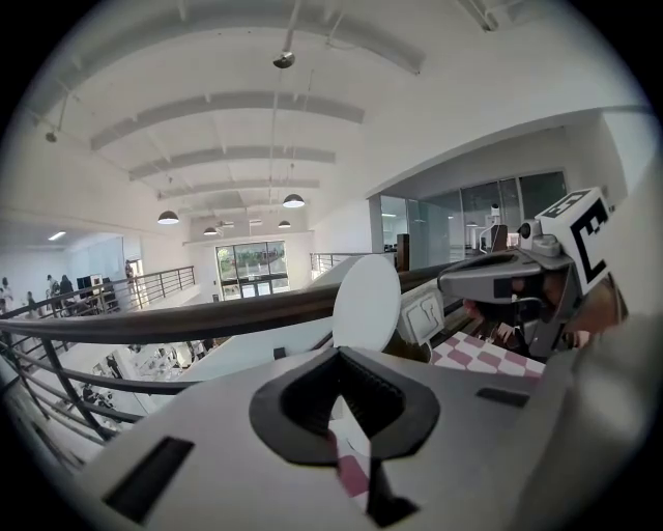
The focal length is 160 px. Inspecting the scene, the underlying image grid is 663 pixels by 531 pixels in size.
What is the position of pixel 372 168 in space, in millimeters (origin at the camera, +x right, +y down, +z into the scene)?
(735, -1797, 2527)

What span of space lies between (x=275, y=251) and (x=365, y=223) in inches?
158.74

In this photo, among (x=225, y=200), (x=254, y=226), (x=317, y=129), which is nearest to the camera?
(x=317, y=129)

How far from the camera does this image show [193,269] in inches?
197.46

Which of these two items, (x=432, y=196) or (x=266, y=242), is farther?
(x=266, y=242)

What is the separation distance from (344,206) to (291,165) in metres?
1.823

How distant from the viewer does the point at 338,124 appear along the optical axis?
2554 millimetres

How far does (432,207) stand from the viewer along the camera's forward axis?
354.3 centimetres

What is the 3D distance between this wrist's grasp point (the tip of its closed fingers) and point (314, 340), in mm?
2172

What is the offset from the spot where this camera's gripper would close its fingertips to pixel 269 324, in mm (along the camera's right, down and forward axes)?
(-153, 81, 226)

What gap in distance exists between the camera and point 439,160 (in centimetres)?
145.1

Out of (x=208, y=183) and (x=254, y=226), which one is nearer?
(x=208, y=183)

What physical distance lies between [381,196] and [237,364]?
14.598 ft

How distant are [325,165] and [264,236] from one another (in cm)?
358.7

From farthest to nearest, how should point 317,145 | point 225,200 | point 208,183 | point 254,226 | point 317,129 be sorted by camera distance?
point 254,226
point 225,200
point 208,183
point 317,145
point 317,129

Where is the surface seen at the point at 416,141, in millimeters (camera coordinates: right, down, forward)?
(1100, -1626, 1549)

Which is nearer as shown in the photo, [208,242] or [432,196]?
[432,196]

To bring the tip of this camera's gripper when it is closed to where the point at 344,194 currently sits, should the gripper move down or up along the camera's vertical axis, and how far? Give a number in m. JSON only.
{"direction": "up", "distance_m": 1.870}

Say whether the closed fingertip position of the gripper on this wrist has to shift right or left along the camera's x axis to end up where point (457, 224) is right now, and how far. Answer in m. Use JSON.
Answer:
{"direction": "right", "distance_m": 2.898}

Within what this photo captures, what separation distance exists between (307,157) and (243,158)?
157.6 centimetres

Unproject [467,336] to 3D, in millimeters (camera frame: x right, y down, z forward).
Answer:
(559, 289, 489)

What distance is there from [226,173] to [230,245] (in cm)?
279.7

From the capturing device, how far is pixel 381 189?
2.599 m

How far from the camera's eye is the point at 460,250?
303.1 cm

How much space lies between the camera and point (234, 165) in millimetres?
3296

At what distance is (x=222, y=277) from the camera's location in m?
5.412

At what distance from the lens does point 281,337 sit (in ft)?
6.108
